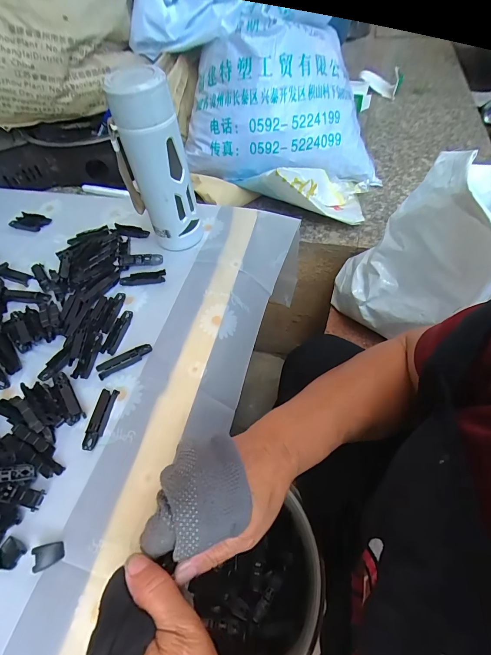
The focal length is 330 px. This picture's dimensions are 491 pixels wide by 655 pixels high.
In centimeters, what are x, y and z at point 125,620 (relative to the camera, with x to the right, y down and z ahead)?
(-6.9, 16.7, 18.7)

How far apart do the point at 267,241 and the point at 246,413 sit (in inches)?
21.04

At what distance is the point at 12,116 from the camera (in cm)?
62.5

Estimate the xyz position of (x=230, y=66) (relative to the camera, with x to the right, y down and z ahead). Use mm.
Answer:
(-27, -480, 605)

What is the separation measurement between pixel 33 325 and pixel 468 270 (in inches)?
20.93

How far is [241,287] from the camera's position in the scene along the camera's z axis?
0.45 metres

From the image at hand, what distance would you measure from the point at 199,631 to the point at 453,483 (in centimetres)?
17.1

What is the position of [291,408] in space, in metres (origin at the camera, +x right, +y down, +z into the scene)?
(0.043, 0.075, 0.303)

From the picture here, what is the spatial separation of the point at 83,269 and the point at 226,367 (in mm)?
258

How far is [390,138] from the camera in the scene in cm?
84.6

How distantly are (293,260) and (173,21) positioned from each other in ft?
1.71

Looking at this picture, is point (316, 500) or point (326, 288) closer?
point (316, 500)

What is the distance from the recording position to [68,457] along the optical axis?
33.3 centimetres

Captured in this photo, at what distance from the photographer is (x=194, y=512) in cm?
21.4

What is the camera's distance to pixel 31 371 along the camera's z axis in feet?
1.30

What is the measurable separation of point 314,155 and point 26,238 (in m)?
0.55

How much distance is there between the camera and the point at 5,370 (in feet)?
1.27

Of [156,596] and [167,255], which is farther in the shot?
[167,255]

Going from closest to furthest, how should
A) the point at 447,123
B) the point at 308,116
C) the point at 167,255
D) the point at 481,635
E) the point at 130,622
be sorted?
the point at 481,635 < the point at 130,622 < the point at 167,255 < the point at 308,116 < the point at 447,123

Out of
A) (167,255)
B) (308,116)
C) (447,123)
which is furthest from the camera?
(447,123)

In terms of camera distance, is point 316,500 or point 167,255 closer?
point 316,500

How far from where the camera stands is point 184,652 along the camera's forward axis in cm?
17.8

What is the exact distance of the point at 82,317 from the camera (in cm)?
41.7
